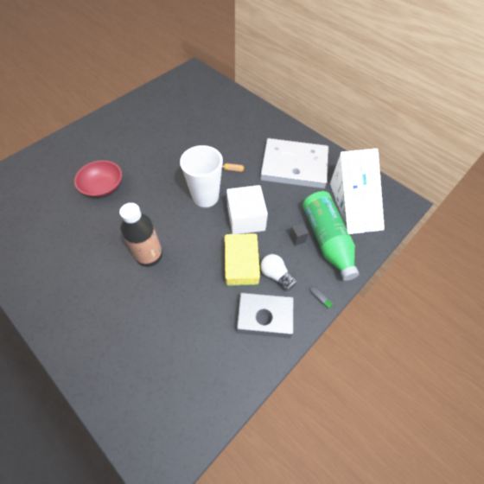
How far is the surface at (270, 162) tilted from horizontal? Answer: roughly 0°
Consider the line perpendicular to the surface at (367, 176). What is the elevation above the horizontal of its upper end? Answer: roughly 55°
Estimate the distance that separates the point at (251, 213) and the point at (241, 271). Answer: roughly 122mm
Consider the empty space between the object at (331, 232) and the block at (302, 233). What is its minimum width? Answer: roughly 16mm
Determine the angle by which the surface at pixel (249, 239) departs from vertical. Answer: roughly 89°
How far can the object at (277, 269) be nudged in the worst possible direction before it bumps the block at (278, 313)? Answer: roughly 16mm
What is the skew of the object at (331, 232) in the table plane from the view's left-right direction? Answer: roughly 76°
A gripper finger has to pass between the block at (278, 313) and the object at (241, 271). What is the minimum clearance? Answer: roughly 25mm
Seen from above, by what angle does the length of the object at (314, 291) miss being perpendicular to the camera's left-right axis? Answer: roughly 41°
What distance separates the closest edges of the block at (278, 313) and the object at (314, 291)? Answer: roughly 43mm
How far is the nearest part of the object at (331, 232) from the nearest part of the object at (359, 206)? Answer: roughly 22mm
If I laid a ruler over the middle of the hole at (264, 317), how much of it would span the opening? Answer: roughly 31mm
